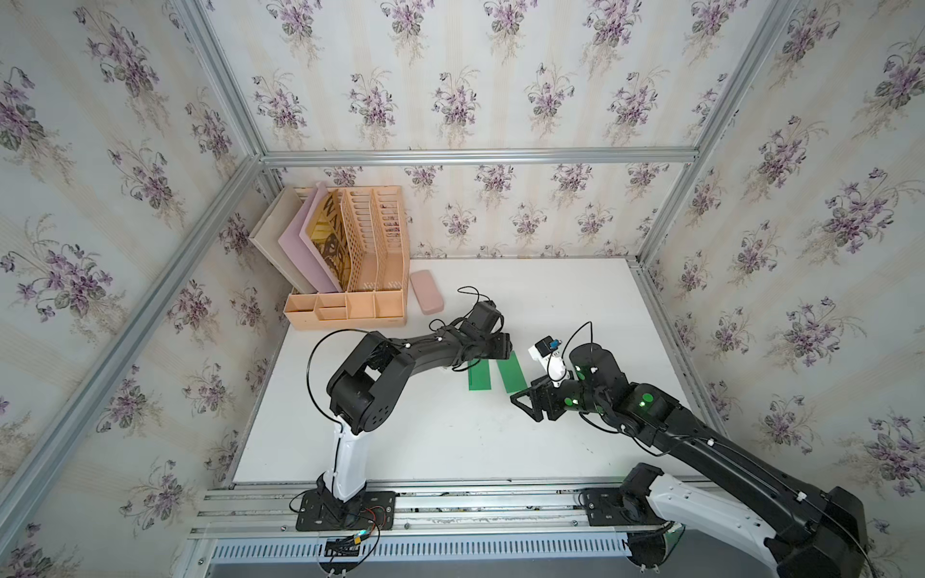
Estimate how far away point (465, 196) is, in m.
1.10
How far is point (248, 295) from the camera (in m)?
0.94
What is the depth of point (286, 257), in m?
0.91
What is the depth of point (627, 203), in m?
1.12
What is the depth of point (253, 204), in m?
0.97
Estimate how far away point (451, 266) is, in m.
1.23
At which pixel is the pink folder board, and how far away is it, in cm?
(296, 235), 86.9 cm
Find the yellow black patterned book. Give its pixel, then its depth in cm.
(327, 230), 100.0 cm
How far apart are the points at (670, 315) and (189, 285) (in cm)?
131.3
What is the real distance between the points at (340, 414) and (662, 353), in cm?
89.1
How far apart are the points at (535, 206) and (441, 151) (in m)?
0.35
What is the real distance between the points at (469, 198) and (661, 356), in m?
0.74
